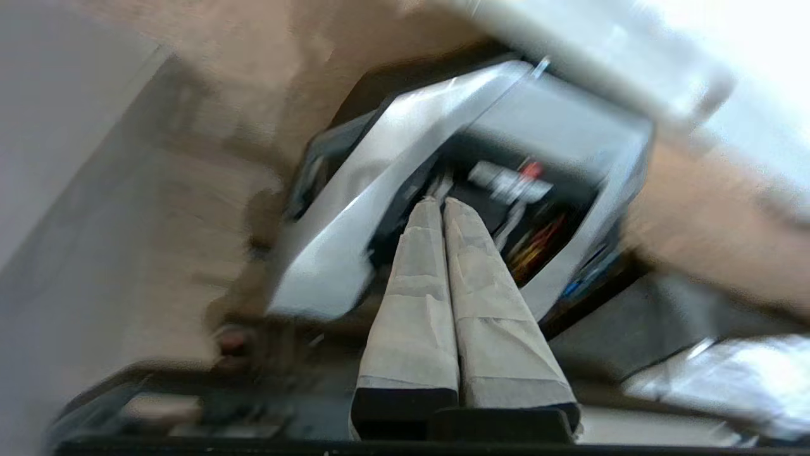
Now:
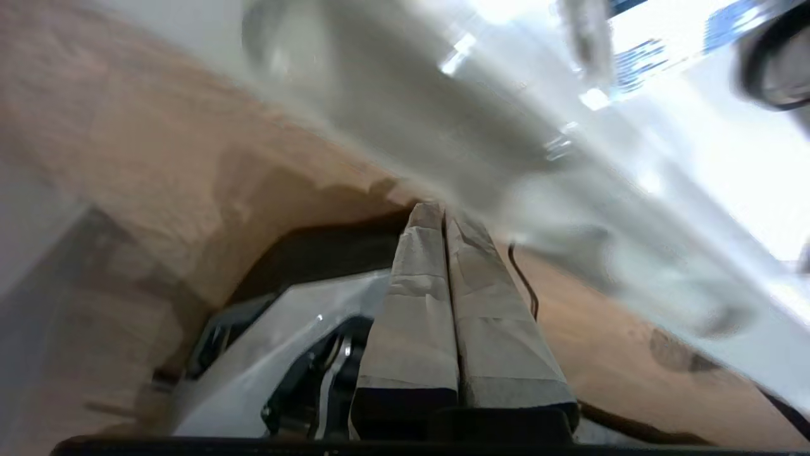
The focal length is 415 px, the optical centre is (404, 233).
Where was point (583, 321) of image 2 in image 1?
[687, 171]
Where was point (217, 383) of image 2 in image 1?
[321, 220]
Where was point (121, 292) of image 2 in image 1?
[210, 154]
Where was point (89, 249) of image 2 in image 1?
[175, 105]
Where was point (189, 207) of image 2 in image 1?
[267, 47]
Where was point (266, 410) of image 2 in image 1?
[370, 250]
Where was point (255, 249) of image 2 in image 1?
[338, 95]
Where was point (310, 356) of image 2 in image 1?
[414, 183]
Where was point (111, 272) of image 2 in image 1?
[198, 131]
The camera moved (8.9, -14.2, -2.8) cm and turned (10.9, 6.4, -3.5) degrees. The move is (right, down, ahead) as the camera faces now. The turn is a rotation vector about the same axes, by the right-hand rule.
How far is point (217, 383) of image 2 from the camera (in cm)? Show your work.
Same point in image 1: (321, 220)
Lens distortion: small
Without the rotation = (321, 220) rotated by (-10.9, -6.4, 3.5) degrees = (269, 294)
Shift in y = 294 - 383 = -89 px
Pixels from centre = 294 - 233 = 61 px
Depth = (focal length × move down - pixels from centre × move ahead) / shift = (415 × (-14.2) - 61 × (-2.8)) / (-89) = (-5893 - (-170.8)) / (-89) = -5722.2 / (-89) = 64.3 cm
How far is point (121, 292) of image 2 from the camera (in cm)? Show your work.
Same point in image 1: (210, 154)
Lens distortion: small
Without the rotation = (210, 154) rotated by (-10.9, -6.4, 3.5) degrees = (158, 218)
Shift in y = 218 - 292 = -74 px
Pixels from centre = 218 - 233 = -15 px
Depth = (focal length × move down - pixels from centre × move ahead) / shift = (415 × (-14.2) - (-15) × (-2.8)) / (-74) = (-5893 - 42) / (-74) = -5935 / (-74) = 80.2 cm
